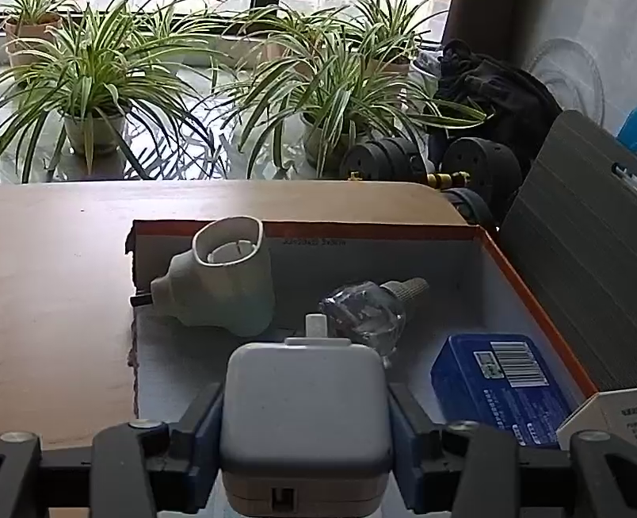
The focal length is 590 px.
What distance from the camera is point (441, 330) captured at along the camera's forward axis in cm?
36.3

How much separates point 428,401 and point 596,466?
23.8cm

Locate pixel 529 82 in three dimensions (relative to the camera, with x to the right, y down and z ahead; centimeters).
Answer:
(51.3, -42.6, 132.5)

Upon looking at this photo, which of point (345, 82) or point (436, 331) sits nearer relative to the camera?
point (436, 331)

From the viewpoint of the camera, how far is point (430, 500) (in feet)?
0.334

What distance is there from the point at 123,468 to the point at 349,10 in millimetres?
1753

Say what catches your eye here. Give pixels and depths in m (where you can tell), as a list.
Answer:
- clear refill bottle [365,308]
- grey power adapter [306,408]: 0.130 m
- orange-rimmed cardboard box [455,287]: 0.391 m
- pale green plug-in diffuser [226,277]: 0.292 m
- blue tin [500,384]: 0.291 m

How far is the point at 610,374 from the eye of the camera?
752mm

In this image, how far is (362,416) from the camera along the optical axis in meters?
0.128

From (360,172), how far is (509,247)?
31.1cm

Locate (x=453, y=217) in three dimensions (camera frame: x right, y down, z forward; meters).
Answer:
(0.115, -0.035, 0.492)

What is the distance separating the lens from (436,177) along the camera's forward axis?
3.843 feet

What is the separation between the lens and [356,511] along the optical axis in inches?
5.01

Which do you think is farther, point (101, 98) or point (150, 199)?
point (101, 98)

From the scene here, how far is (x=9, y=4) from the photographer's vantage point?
59.77 inches

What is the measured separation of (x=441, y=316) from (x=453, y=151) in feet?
3.065

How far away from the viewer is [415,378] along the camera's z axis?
1.073ft

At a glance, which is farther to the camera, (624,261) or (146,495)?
(624,261)
